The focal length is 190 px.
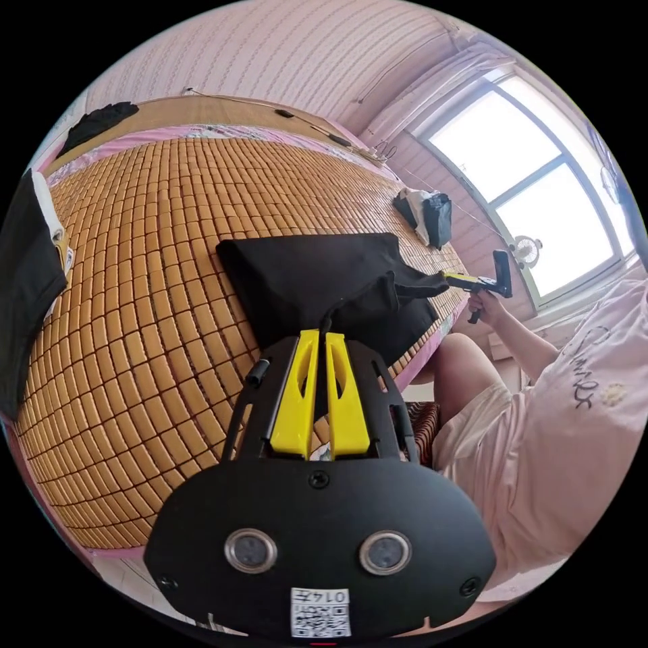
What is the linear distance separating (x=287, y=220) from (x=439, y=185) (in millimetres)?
1994

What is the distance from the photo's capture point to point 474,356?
0.514m

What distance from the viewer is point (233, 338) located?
24.7cm

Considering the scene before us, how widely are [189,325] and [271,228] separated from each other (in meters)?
0.256

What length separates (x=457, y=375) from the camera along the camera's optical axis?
49.7 cm

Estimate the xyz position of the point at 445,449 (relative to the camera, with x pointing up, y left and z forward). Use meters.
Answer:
(-0.291, -0.288, 0.353)

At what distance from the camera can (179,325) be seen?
0.691 ft

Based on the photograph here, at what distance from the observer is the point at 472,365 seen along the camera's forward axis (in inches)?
19.34

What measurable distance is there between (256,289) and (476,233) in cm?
208.1

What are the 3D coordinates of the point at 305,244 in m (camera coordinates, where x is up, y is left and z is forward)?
(0.183, 0.046, 0.383)

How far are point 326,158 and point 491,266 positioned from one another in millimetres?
1758

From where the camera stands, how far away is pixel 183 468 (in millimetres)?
153

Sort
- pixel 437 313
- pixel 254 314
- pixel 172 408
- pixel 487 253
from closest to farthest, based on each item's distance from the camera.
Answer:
pixel 172 408
pixel 254 314
pixel 437 313
pixel 487 253

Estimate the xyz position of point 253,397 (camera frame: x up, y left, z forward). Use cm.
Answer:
(-2.9, 3.1, 7.5)

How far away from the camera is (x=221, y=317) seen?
9.65 inches

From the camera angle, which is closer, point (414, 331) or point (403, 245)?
point (414, 331)

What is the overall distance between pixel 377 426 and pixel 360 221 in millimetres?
626

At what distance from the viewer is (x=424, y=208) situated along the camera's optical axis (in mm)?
712

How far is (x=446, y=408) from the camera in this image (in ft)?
1.493

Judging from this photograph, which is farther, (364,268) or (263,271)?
(364,268)

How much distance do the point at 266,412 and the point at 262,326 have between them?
21.3cm

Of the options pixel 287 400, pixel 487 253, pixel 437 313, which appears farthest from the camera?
pixel 487 253
